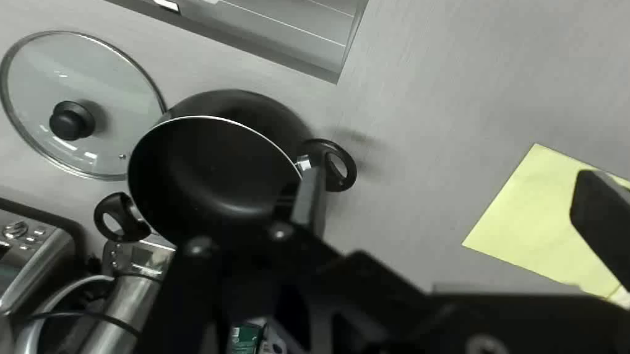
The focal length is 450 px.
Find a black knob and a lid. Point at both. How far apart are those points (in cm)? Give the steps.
Black knob: pixel (73, 124), depth ≈ 62.8 cm
Lid: pixel (81, 101), depth ≈ 66.2 cm
Gap in the image plane ≈ 3.5 cm
Depth gap = 66.2 - 62.8 = 3.4 cm
Straight-line distance = √(gap in the image plane² + depth gap²) = √(3.5² + 3.4²) = 4.9 cm
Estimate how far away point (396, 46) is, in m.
0.59
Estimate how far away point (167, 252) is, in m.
0.78
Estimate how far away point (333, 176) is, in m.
0.59
